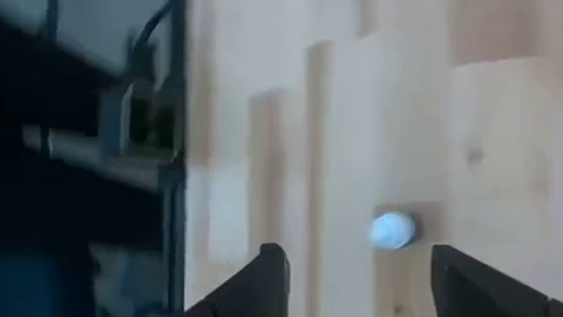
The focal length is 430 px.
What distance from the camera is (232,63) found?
0.991 feet

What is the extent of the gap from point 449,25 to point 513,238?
117 millimetres

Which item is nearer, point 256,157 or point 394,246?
point 394,246

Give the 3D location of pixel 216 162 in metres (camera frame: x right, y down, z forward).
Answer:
(-0.044, 0.003, 0.300)

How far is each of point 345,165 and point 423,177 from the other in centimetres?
4.6

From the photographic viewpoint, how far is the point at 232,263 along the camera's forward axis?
0.285 m

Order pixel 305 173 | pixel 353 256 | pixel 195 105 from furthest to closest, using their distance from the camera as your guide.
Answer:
pixel 195 105 > pixel 305 173 > pixel 353 256

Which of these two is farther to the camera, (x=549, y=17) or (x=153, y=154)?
(x=153, y=154)

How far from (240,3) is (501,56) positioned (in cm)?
17.5

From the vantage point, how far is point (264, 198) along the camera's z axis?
0.910 ft

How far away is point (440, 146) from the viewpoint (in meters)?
0.224

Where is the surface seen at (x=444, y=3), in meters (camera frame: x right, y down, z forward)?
(0.089, -0.084, 0.232)

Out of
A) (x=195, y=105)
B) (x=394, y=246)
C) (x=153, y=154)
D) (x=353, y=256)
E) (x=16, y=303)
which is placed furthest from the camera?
(x=16, y=303)

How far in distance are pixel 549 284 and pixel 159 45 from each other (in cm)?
28.8

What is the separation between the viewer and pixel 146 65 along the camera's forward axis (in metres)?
0.305

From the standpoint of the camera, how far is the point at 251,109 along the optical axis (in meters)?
0.290

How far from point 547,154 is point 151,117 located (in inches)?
9.26

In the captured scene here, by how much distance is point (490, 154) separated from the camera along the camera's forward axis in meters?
0.211

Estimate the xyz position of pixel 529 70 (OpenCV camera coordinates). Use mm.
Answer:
(123, -44, 206)

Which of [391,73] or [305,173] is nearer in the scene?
[391,73]

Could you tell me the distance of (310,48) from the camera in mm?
272

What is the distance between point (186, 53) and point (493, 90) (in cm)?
21.4

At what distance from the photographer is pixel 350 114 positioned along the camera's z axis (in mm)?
253
